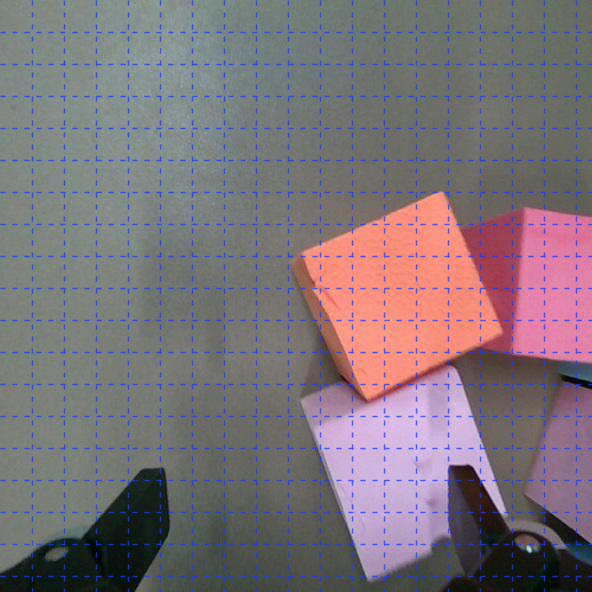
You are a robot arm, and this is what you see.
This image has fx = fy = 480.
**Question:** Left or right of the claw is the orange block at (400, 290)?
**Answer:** right

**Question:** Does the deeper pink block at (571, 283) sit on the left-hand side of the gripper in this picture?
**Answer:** no

